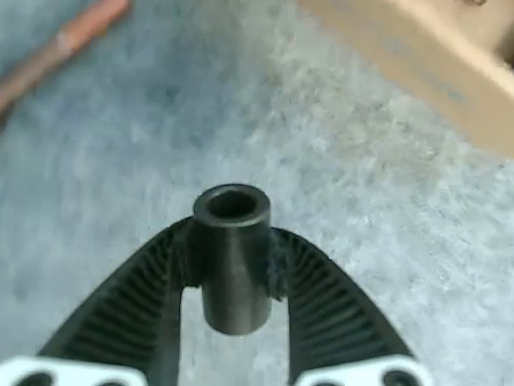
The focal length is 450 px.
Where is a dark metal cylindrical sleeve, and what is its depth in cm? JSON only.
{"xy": [233, 229], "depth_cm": 10.5}
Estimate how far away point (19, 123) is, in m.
0.171
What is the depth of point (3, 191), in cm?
17.1
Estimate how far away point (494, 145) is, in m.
0.168
